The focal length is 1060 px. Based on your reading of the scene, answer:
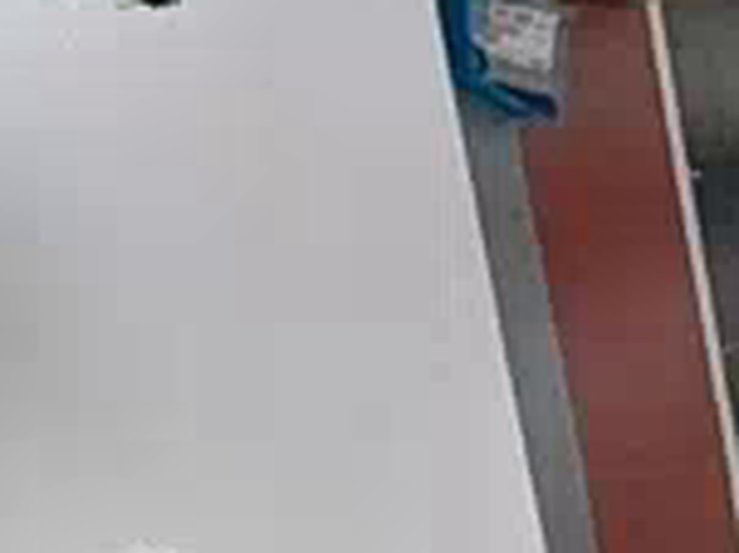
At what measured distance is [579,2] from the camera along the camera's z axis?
2573 mm

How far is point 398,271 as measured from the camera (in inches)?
15.74

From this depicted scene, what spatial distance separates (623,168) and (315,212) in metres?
2.414

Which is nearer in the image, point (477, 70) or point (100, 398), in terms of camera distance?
point (100, 398)

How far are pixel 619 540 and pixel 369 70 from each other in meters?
2.198

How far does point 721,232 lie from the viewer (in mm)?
3168

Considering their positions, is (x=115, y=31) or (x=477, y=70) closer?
(x=115, y=31)

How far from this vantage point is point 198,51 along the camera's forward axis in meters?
0.338

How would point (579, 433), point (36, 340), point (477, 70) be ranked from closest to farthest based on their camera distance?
point (36, 340), point (477, 70), point (579, 433)

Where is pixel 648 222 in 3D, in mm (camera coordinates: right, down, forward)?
(737, -144, 2740)

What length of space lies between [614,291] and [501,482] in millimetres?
2170

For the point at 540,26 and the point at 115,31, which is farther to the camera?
the point at 540,26

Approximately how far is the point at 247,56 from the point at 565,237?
207.7 centimetres

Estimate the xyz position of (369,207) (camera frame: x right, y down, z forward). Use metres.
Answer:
(0.002, -0.025, 0.391)

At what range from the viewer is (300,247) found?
361 mm

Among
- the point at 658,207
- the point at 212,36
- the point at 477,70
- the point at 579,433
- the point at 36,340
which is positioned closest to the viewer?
the point at 36,340

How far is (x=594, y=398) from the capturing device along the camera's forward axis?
7.849 ft

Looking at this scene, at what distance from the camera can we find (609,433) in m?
2.429

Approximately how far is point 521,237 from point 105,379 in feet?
6.362

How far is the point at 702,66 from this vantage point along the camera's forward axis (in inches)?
127.77

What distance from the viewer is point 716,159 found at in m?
3.238

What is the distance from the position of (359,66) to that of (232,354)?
12.4 centimetres

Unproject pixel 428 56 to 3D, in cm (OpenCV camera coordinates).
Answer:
(2.5, -8.8, 43.0)
